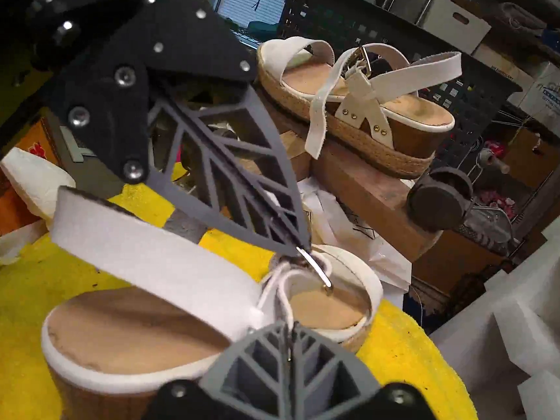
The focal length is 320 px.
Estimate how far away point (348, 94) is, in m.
0.28
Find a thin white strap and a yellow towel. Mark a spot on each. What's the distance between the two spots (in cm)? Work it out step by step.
Thin white strap: pixel (95, 230), depth ≈ 8.4 cm
Yellow towel: pixel (14, 397), depth ≈ 11.3 cm
Difference in the image plane ≈ 9.6 cm
Depth difference = 11.3 − 8.4 = 2.9 cm
Total distance = √(difference in the image plane² + depth difference²) = √(9.6² + 2.9²) = 10.0 cm
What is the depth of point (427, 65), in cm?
22.0
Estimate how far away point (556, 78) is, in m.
1.49
